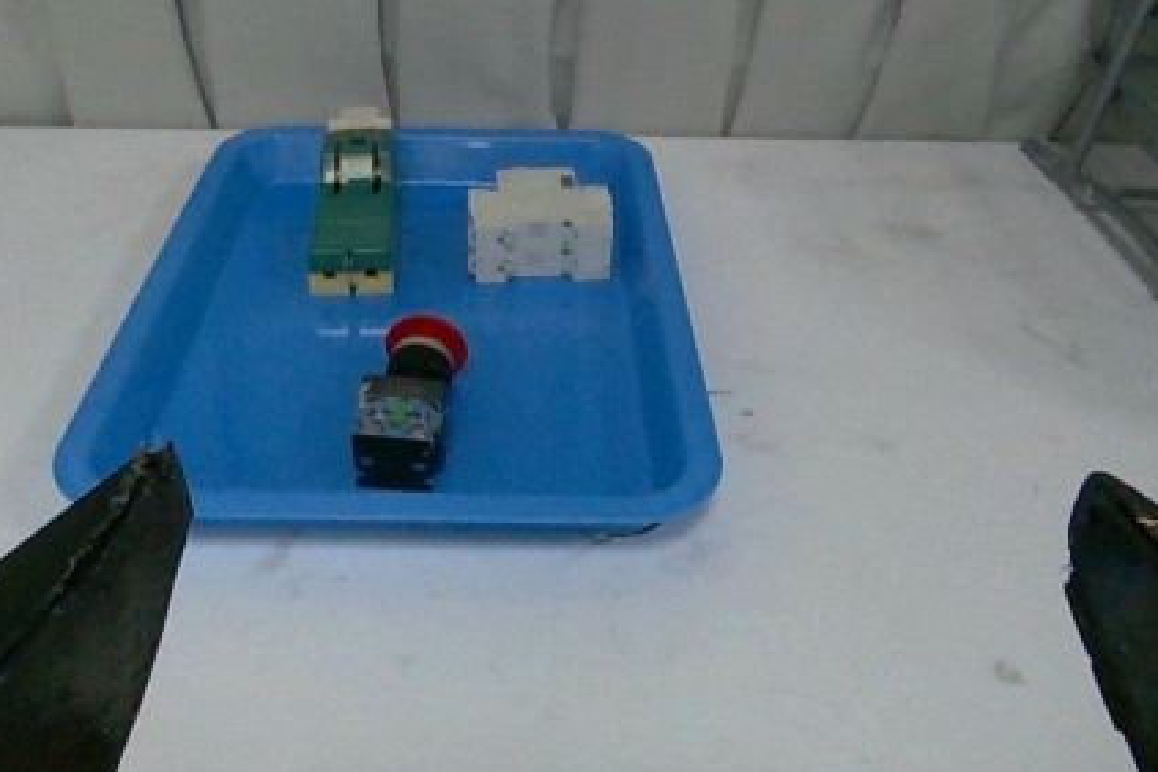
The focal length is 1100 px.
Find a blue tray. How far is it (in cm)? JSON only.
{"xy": [581, 420], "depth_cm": 50.6}
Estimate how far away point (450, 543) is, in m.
0.439
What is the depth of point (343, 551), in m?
0.433
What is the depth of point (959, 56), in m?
0.705
